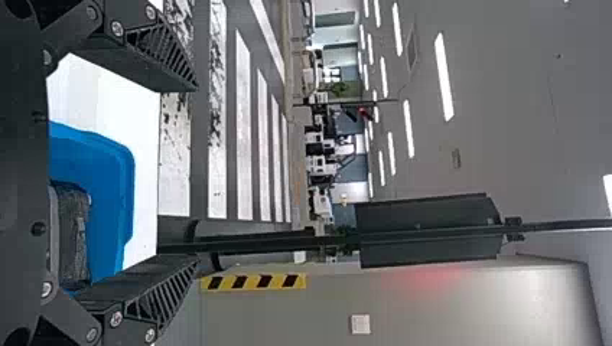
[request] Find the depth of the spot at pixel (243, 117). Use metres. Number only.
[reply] 3.53
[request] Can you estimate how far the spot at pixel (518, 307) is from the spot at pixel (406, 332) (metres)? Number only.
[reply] 0.77
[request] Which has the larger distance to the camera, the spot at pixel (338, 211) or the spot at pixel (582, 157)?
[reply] spot at pixel (338, 211)
